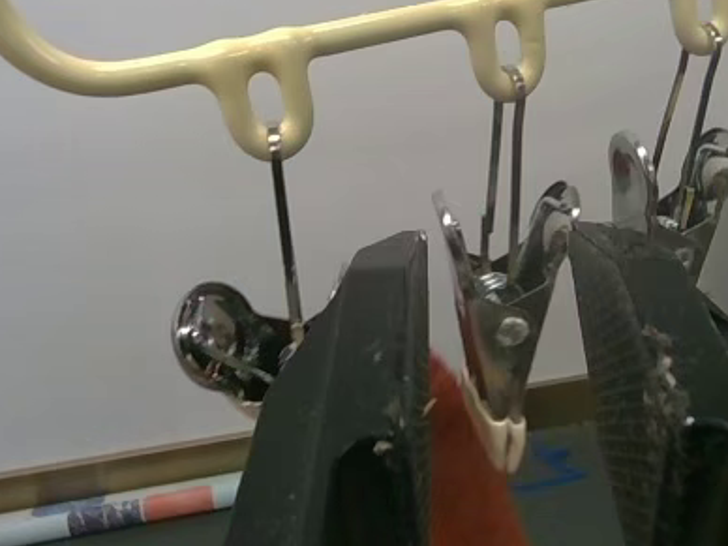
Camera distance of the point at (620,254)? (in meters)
Looks like 0.085 meters.
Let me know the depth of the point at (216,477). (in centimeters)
The camera is 106.5 centimeters from the point at (216,477).
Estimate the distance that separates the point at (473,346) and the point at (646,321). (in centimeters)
The distance is about 6.8 centimeters.
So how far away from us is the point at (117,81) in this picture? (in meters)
Roughly 0.113 meters from the viewpoint.
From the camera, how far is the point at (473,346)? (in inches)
5.5 inches from the camera.
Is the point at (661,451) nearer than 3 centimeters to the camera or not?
No.
